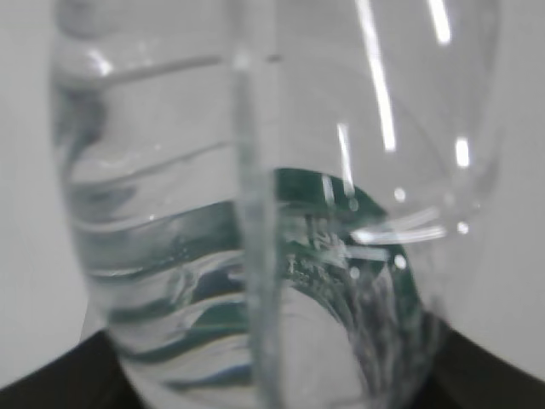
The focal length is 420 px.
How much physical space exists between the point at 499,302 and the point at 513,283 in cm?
1.9

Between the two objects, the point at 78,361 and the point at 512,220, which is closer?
the point at 78,361

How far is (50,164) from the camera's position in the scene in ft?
1.297

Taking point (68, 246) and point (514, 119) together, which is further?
point (68, 246)

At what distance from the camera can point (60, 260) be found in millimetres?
411

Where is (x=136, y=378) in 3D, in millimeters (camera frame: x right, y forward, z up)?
(-24, 73, -33)

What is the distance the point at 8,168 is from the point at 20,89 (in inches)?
2.62

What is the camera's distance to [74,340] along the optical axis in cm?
43.0

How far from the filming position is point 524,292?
1.068ft

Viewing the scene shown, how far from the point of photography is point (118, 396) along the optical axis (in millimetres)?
63

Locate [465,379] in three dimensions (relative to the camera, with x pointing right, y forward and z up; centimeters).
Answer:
(3.0, 6.6, -3.0)

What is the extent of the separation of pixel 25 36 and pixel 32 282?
0.679 ft

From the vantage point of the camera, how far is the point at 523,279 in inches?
12.85

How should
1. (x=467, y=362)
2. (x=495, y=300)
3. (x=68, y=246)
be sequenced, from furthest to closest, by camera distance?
(x=68, y=246)
(x=495, y=300)
(x=467, y=362)

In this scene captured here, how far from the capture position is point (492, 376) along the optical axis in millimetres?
67

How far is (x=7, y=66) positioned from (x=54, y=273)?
7.48 inches

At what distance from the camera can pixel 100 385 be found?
6.4 centimetres
